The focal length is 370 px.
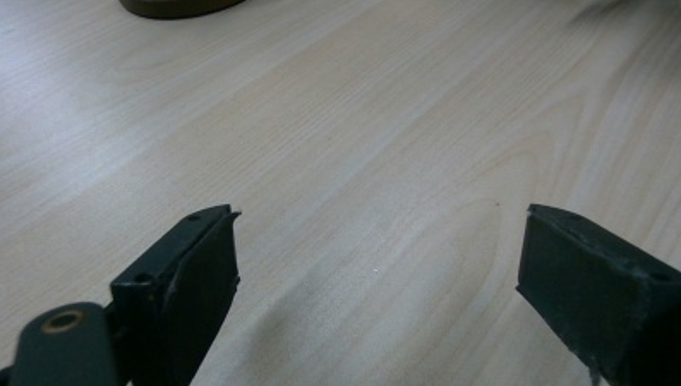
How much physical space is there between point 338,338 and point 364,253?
0.030 m

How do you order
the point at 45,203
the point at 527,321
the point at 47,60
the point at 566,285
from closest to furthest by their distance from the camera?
the point at 566,285 → the point at 527,321 → the point at 45,203 → the point at 47,60

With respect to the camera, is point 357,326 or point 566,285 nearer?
point 566,285

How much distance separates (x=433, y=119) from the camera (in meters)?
0.163

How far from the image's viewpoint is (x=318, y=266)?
0.412 ft

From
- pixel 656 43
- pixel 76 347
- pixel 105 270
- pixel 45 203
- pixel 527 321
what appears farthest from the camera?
pixel 656 43

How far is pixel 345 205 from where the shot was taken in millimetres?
140

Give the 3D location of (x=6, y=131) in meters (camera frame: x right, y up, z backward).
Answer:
(-0.161, 0.030, -0.182)

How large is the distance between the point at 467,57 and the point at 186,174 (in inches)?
5.75

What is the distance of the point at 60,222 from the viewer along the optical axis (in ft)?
0.480

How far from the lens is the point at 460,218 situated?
132 millimetres

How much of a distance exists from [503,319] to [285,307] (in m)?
0.067

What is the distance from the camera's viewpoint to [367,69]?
0.618 feet

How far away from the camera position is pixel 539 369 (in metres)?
0.101

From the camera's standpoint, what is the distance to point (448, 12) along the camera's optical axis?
21.4cm

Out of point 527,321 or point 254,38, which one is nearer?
point 527,321

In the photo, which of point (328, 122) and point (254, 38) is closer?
point (328, 122)

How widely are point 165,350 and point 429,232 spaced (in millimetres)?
90

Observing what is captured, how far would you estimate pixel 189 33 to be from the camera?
222 millimetres

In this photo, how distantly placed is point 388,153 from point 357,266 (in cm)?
5.2

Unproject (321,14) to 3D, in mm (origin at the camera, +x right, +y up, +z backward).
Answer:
(-11, 107, -224)

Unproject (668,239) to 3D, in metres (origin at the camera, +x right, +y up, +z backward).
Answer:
(0.109, -0.015, -0.120)

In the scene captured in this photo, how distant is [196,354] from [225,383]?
0.039 metres
